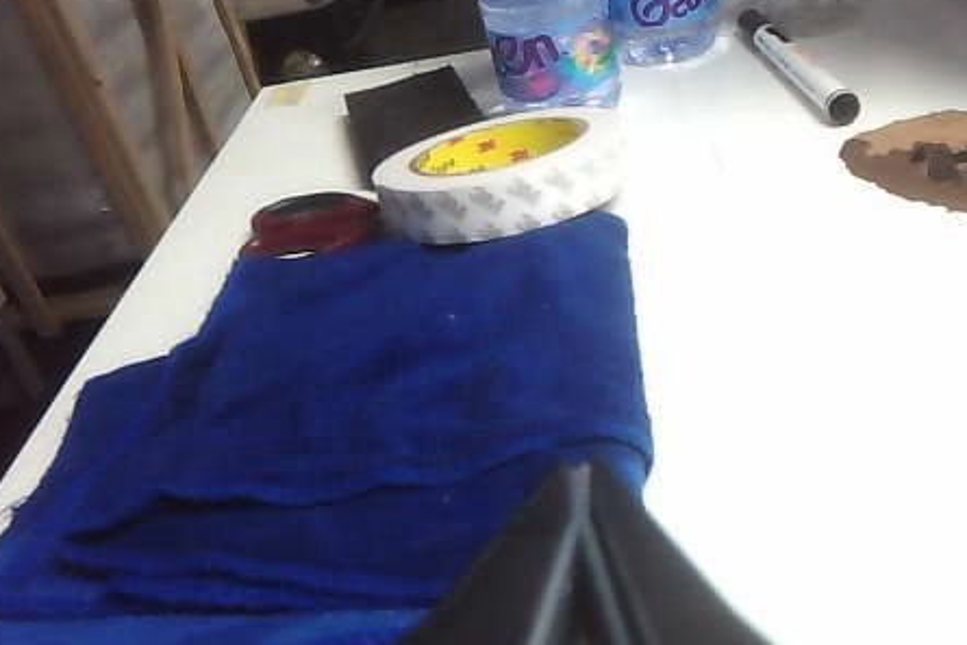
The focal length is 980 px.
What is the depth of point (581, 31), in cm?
51.2
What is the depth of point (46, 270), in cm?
149.5
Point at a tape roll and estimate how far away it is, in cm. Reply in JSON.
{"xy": [500, 170], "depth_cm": 42.0}
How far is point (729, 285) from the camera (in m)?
0.40
